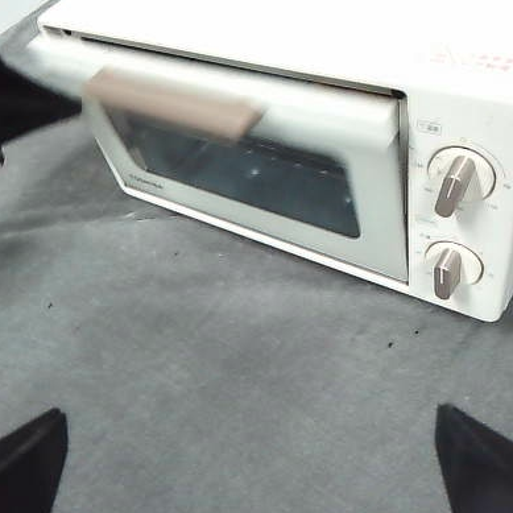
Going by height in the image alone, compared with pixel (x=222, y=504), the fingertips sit higher.
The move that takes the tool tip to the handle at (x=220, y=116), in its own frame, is 1.9 centimeters to the left, 3.5 centimeters up and 27.6 centimeters forward.
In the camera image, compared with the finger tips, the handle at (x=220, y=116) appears higher.
